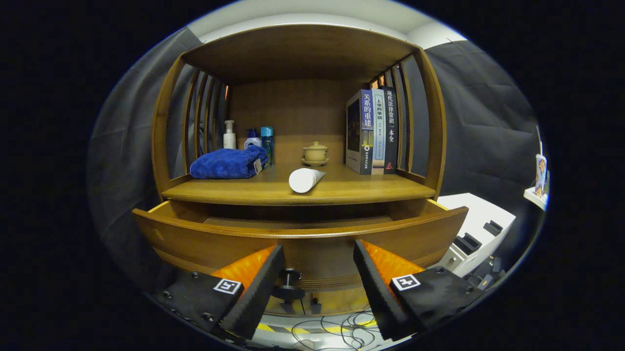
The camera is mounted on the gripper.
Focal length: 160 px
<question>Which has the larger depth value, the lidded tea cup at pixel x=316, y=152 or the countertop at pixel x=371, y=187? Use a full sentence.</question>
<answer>When the lidded tea cup at pixel x=316, y=152 and the countertop at pixel x=371, y=187 are compared by camera distance, the farther is the lidded tea cup.</answer>
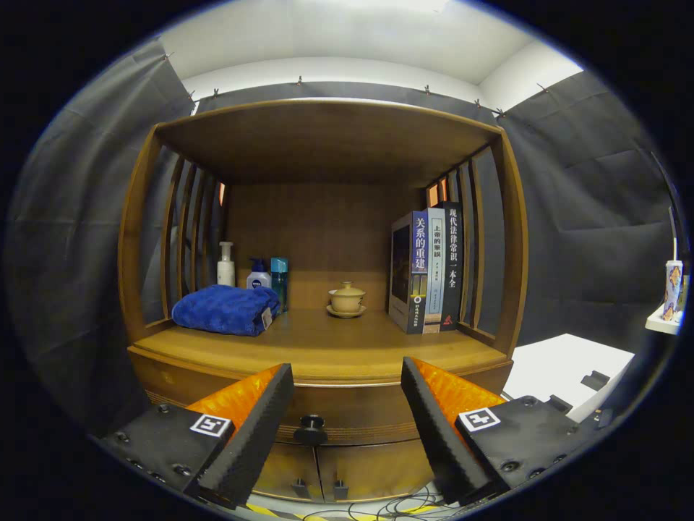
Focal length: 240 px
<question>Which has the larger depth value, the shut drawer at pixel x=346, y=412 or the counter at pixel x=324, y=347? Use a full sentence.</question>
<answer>When the shut drawer at pixel x=346, y=412 and the counter at pixel x=324, y=347 are compared by camera distance, the farther is the counter.</answer>
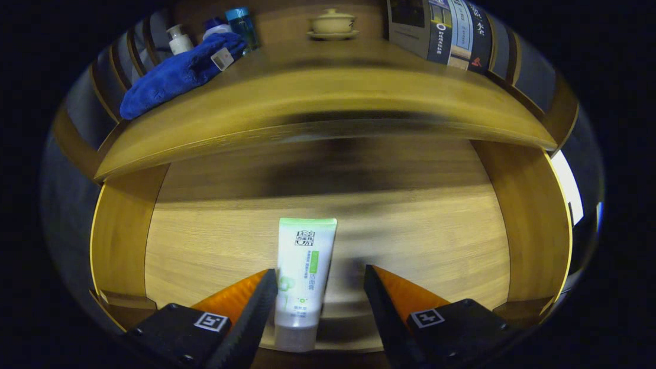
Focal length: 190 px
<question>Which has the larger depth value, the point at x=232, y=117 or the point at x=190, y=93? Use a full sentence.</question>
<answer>When the point at x=232, y=117 and the point at x=190, y=93 are compared by camera distance, the farther is the point at x=190, y=93.</answer>
